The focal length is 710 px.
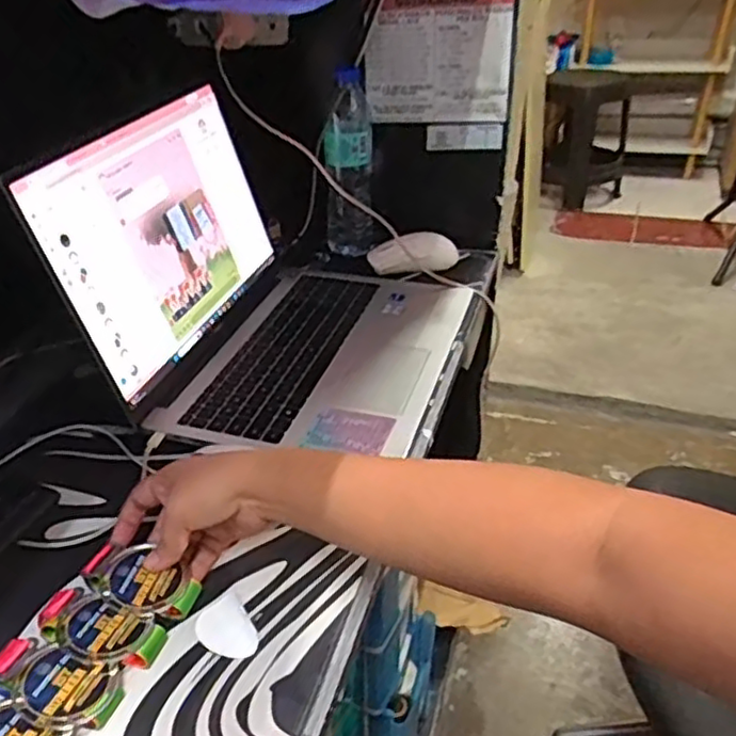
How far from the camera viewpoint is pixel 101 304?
62.5 centimetres

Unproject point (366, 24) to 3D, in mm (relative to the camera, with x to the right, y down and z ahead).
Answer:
(-5, -401, 876)

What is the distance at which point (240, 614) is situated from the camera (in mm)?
465

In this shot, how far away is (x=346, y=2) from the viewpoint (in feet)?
2.859

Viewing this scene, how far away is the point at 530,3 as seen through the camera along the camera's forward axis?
6.631ft

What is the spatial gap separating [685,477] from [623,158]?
1.955 meters

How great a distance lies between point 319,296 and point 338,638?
0.470 meters

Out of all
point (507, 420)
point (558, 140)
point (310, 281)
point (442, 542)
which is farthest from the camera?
point (558, 140)

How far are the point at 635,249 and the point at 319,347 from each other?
1800 millimetres

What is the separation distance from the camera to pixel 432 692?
3.386 feet

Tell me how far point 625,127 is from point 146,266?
242.0 cm

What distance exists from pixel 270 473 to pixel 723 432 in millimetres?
1435

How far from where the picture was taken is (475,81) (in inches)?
34.26

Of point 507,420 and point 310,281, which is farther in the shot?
point 507,420

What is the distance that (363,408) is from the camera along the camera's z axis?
2.153 ft

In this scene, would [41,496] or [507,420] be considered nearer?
[41,496]

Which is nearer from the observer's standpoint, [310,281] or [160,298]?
[160,298]

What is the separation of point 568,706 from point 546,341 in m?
1.015

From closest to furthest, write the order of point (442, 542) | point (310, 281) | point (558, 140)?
point (442, 542) → point (310, 281) → point (558, 140)

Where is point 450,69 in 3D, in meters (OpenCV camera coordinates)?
(0.094, -0.345, 0.873)

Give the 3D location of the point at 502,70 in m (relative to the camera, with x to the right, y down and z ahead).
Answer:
(0.150, -0.335, 0.856)

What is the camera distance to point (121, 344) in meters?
0.642

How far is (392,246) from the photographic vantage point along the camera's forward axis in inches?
35.25
